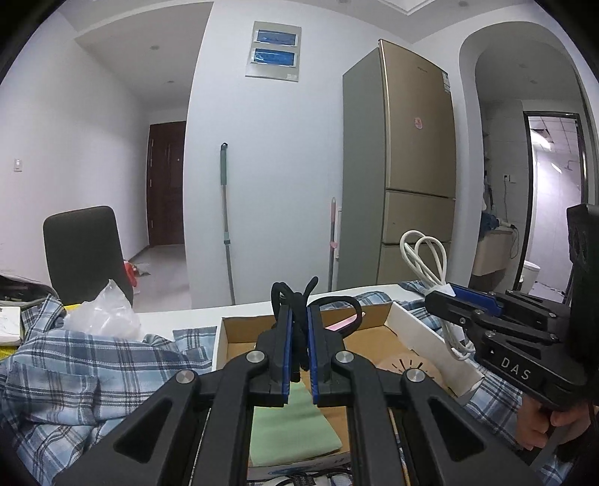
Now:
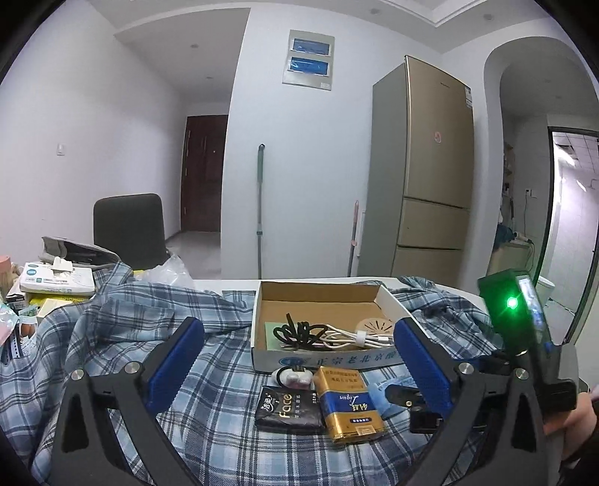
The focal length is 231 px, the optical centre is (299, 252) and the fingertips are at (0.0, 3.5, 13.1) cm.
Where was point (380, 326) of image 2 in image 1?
[406, 365]
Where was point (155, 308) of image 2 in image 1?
[73, 375]
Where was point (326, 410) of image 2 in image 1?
out of view
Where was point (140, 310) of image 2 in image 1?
[55, 379]
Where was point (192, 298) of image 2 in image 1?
[123, 354]
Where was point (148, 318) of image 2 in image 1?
[68, 389]
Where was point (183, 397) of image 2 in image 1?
out of view
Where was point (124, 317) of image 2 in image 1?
[37, 390]
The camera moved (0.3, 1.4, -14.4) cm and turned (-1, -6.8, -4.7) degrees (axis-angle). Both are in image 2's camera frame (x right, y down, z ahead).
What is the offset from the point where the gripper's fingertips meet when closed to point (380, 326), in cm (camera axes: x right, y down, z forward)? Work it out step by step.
In image 1: (406, 365)
Lens distortion: too large to triangulate
Depth by eye ≈ 34.2 cm
Right of the camera ≈ 13.1 cm
Down from the camera ≈ 11.9 cm
From the fingertips = (right, down, depth) - fingertips = (13.1, 11.9, 34.2) - (0.0, 3.5, 13.1) = (13.1, 8.4, 21.1) cm
Would closing now pinch that exact spot? no
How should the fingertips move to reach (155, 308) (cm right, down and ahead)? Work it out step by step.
In image 1: (73, 375)
Lens distortion: too large to triangulate
Depth by eye ≈ 27.7 cm
Right of the camera ≈ -20.5 cm
Down from the camera ≈ 8.0 cm
From the fingertips = (right, down, depth) - fingertips = (-20.5, 8.0, 27.7) - (0.0, 3.5, 13.1) = (-20.5, 4.5, 14.6) cm
Would closing now pinch that exact spot? no
